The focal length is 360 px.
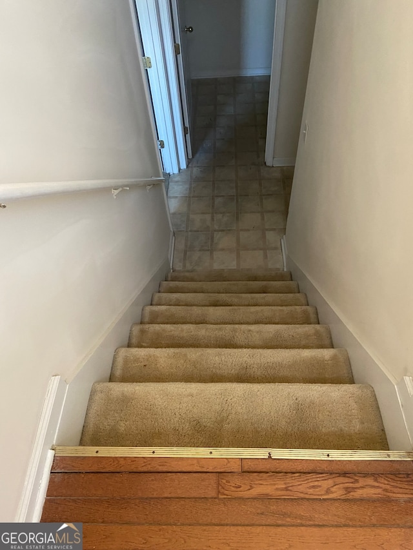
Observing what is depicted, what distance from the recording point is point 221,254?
3.35 m

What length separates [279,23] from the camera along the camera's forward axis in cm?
287

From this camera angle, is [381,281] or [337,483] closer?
[337,483]

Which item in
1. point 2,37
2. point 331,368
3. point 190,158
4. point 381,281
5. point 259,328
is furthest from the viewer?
point 190,158

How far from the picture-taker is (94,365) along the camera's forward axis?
136cm

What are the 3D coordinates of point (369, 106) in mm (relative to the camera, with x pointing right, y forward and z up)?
(540, 1206, 558)

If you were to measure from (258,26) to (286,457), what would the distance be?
204 inches

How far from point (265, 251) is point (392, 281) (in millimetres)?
2217

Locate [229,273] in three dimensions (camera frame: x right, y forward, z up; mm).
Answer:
(187, 2973, 11)

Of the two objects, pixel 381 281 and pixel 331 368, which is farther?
pixel 331 368

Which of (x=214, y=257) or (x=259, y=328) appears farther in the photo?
(x=214, y=257)

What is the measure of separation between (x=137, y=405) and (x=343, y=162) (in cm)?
124

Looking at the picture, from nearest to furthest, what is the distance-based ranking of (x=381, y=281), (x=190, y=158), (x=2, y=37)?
(x=2, y=37) < (x=381, y=281) < (x=190, y=158)

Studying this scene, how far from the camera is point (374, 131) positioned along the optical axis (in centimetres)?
117

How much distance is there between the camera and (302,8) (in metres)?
2.76

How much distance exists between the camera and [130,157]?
1.99 meters

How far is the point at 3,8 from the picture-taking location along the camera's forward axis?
2.85ft

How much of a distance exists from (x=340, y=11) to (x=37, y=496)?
6.43 ft

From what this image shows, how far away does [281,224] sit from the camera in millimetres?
3479

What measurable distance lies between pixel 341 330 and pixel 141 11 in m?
2.70

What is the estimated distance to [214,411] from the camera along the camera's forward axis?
1209 millimetres

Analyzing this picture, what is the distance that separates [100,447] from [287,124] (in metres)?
3.39

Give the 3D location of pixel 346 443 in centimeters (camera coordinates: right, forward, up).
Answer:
(44, 115, -53)
